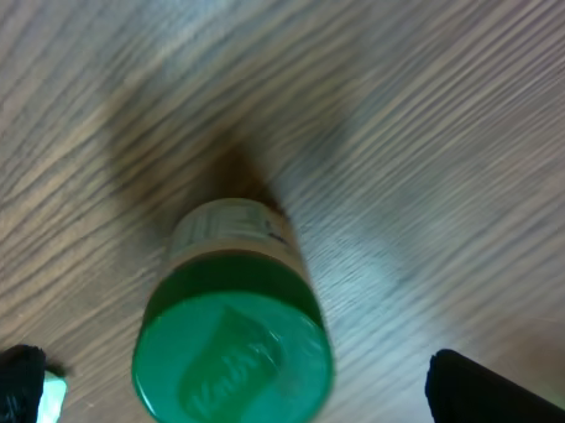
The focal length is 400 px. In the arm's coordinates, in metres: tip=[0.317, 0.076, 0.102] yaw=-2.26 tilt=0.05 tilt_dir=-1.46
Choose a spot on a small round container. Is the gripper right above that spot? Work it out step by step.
Small round container: pixel (231, 369)
Spot straight below the gripper: (234, 310)
Gap right in the image ≈ -0.001 m
Gap up in the image ≈ -0.020 m
Image right, in the arm's axes = (cos(yaw), sin(yaw)) = (cos(-2.26), sin(-2.26)) = (-0.636, -0.772)
Image up, in the arm's axes = (-sin(yaw), cos(yaw)) = (0.772, -0.636)
Move = gap right × image right + gap up × image up = -0.001 × (-0.636, -0.772) + (-0.020) × (0.772, -0.636) = (-0.015, 0.013) m
Target = tip + move = (0.317, 0.076) + (-0.015, 0.013) = (0.302, 0.089) m
Distance to move = √((-0.015)² + 0.013²) = 0.01985 m
Lined up (within 0.02 m)? 0.01985 < 0.02, so yes
